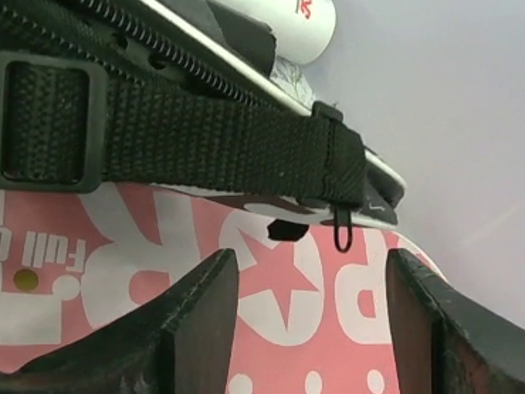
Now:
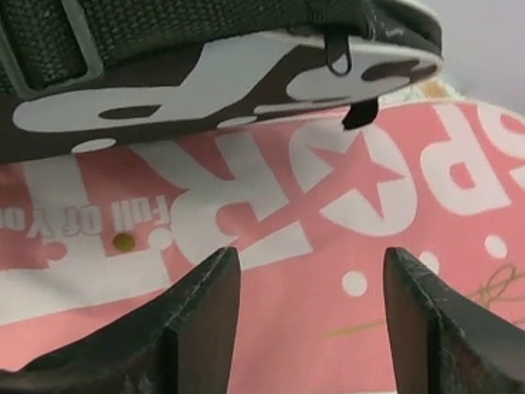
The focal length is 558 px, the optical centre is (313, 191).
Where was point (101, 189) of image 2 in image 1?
[21, 211]
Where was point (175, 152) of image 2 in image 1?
[111, 195]
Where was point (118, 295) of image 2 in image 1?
out of view
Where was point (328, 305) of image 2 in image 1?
out of view
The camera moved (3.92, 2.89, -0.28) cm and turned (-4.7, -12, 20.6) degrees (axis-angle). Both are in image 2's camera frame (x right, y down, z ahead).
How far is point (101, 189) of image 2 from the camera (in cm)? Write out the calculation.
Same point in image 1: (21, 211)
Lens distortion: small
With the camera's turn undone = (21, 211) rotated by (4.7, 12, -20.6) degrees = (171, 240)
Disparity in x = 171 - 101 = 70 px
Pixels from centre = 171 - 313 = -142 px
Depth = (focal length × move right - pixels from centre × move ahead) / disparity = (558 × 3.92 - (-142) × (-0.28)) / 70 = (2187.36 - 39.76) / 70 = 2147.6 / 70 = 30.7 cm
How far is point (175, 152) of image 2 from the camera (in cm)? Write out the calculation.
Same point in image 1: (111, 195)
Lens distortion: small
With the camera's turn undone = (111, 195) rotated by (4.7, 12, -20.6) degrees = (239, 198)
Disparity in x = 239 - 175 = 64 px
Pixels from centre = 239 - 313 = -74 px
Depth = (focal length × move right - pixels from centre × move ahead) / disparity = (558 × 3.92 - (-74) × (-0.28)) / 64 = (2187.36 - 20.72) / 64 = 2166.64 / 64 = 33.9 cm
